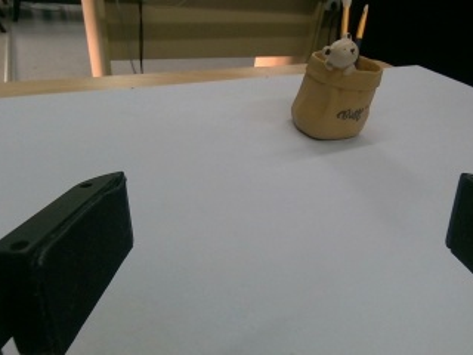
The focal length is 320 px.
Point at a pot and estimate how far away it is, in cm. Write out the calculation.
Position in the image: (337, 101)
Endpoints: (307, 62), (377, 87)
Size in pixels = √((377 - 307)² + (87 - 62)²) = 74 px
Real size ≈ 7.6 cm
Depth = focal length × real size / size in pixels = 320 × 7.6 / 74 = 32.9 cm
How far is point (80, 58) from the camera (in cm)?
235.7
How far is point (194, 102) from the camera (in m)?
0.379
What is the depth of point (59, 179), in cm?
23.9
